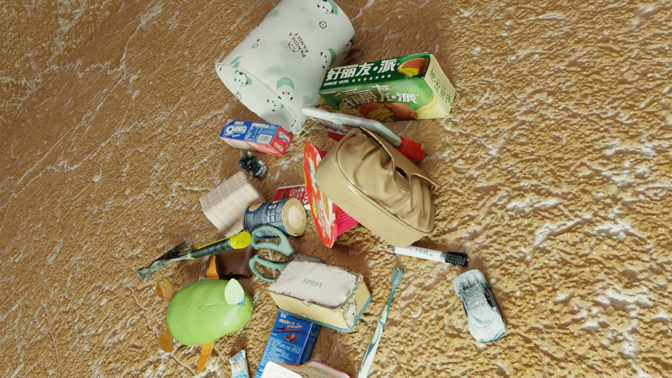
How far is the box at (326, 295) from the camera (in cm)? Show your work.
Edge pixels: (276, 279), (366, 307)
Real size parallel to the image plane ~ 16.0 cm
Size in the image = sqrt((366 - 276)**2 + (307 - 279)**2) = 94 px
Focal length ~ 480 px
Depth = focal length * real size / size in the image = 480 * 16.0 / 94 = 81.7 cm
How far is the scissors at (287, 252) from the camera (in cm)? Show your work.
Edge pixels: (248, 261), (322, 261)
Real size parallel to the image plane ~ 13.9 cm
Size in the image = 322 - 248 = 74 px
Depth = focal length * real size / size in the image = 480 * 13.9 / 74 = 90.2 cm
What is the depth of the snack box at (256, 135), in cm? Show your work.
Edge pixels: (221, 130), (291, 142)
Real size parallel to the image plane ~ 17.1 cm
Size in the image = sqrt((291 - 221)**2 + (142 - 130)**2) = 71 px
Depth = focal length * real size / size in the image = 480 * 17.1 / 71 = 115.6 cm
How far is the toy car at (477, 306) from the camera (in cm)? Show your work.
Edge pixels: (464, 272), (494, 342)
Real size parallel to the image plane ~ 10.6 cm
Size in the image = sqrt((494 - 464)**2 + (342 - 272)**2) = 76 px
Depth = focal length * real size / size in the image = 480 * 10.6 / 76 = 66.9 cm
